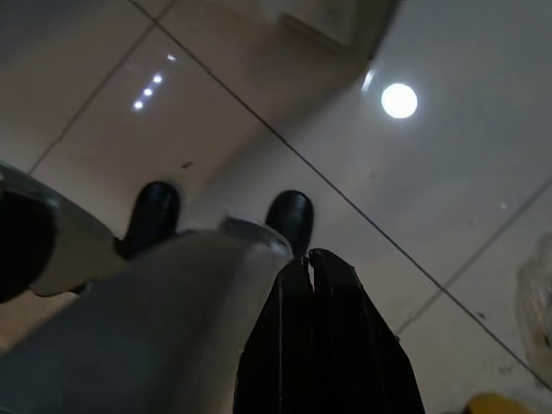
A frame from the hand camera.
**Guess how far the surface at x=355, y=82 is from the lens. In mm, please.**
~599 mm

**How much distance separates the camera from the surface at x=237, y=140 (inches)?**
~24.6 in

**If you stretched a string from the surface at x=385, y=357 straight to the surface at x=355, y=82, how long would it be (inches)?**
~22.3 in

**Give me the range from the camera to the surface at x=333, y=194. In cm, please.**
~61.7 cm

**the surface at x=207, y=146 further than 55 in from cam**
no

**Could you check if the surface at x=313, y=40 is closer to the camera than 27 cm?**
no

